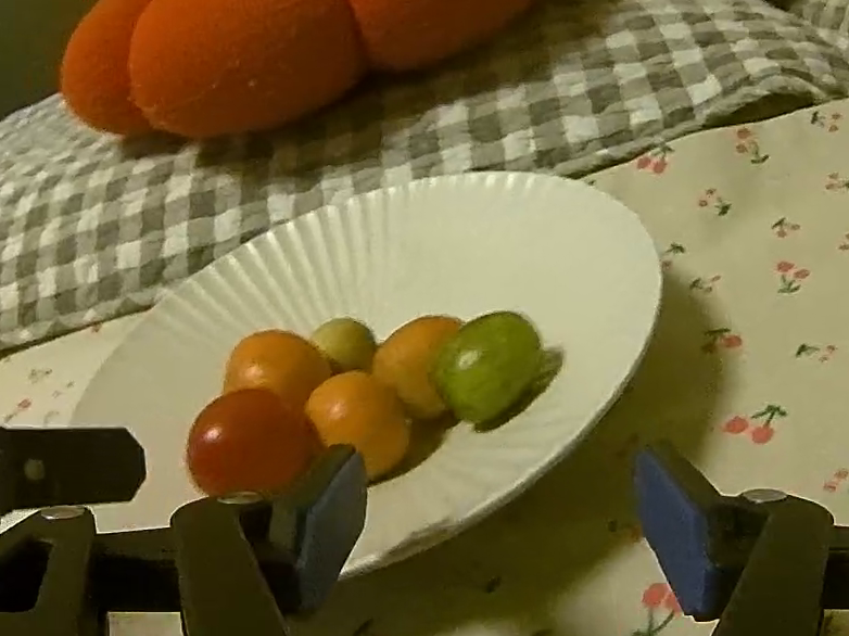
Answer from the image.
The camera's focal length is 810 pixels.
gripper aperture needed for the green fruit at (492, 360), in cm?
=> 3.3 cm
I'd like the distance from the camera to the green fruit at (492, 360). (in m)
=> 0.228 m
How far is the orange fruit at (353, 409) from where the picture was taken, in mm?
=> 232 mm
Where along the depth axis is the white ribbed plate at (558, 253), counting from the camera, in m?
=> 0.283 m
